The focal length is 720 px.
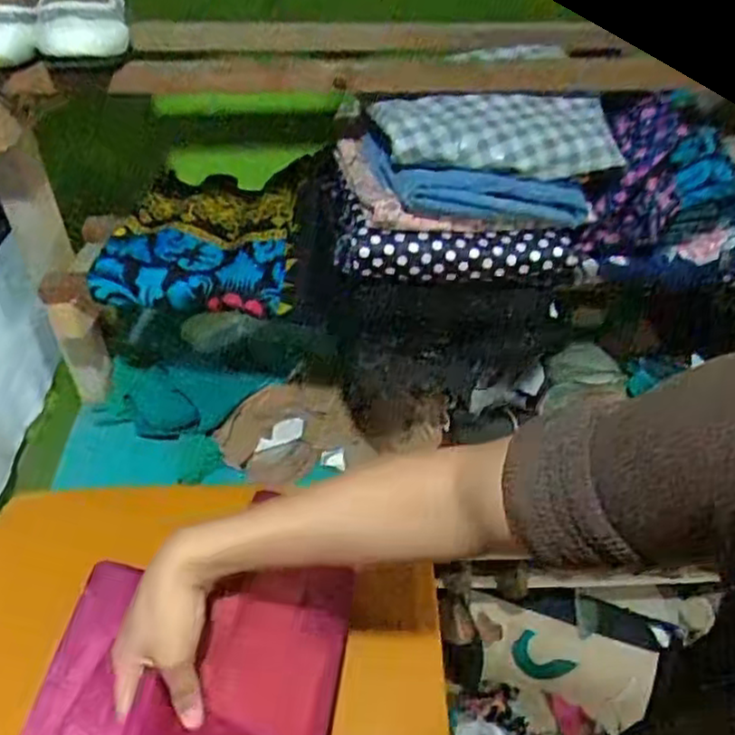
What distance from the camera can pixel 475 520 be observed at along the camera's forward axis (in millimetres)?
444

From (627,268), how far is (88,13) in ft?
1.943

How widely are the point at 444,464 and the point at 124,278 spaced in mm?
513

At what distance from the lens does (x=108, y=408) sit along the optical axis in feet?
3.292

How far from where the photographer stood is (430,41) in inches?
32.70

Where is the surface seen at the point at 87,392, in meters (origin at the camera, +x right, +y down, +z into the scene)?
(-0.402, 0.036, 1.030)

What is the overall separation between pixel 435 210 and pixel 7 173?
477 millimetres

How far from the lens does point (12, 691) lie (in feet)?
2.586

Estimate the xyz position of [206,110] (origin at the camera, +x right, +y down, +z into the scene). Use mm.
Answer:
(-209, -334, 934)

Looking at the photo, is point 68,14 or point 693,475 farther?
point 68,14

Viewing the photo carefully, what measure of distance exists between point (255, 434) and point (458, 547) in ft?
1.782

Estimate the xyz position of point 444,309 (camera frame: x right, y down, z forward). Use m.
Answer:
(0.083, -0.063, 0.773)

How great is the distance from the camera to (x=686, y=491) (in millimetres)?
347

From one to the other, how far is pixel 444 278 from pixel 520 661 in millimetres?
894

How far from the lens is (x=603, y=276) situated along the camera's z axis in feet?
2.595

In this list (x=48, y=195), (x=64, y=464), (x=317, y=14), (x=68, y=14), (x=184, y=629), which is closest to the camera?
(x=184, y=629)

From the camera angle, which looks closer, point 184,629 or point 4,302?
point 184,629

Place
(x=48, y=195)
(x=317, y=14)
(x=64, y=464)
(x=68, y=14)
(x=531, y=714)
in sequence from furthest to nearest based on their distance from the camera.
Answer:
(x=531, y=714)
(x=64, y=464)
(x=48, y=195)
(x=317, y=14)
(x=68, y=14)

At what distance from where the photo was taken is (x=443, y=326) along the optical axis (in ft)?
2.622

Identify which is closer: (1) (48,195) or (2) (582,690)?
(1) (48,195)

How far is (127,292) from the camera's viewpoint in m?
0.800

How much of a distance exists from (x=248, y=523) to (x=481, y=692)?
3.271 ft

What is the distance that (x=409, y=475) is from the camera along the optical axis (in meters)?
0.439
